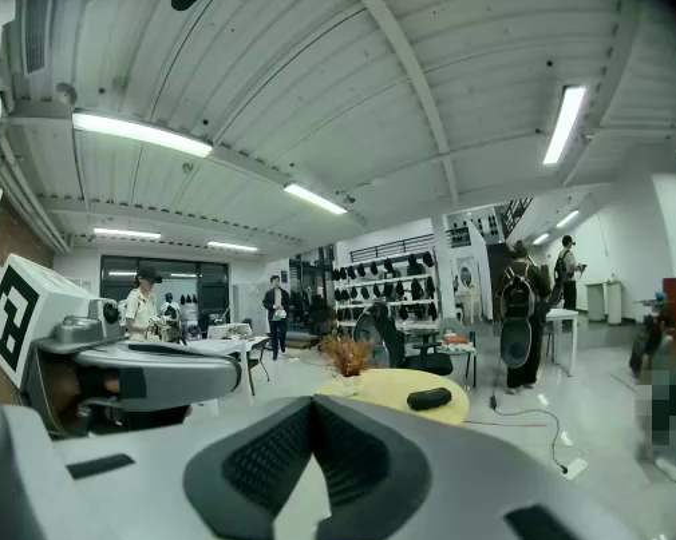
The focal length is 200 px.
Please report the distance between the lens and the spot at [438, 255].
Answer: 358.7 centimeters.
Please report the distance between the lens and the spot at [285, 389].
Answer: 225.0 centimeters.
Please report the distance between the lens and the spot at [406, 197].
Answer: 355.2 centimeters.
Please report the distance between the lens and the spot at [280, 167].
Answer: 245.3 centimeters.
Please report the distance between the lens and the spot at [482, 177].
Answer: 283.7 centimeters.
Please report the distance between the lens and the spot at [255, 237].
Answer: 422.2 centimeters.
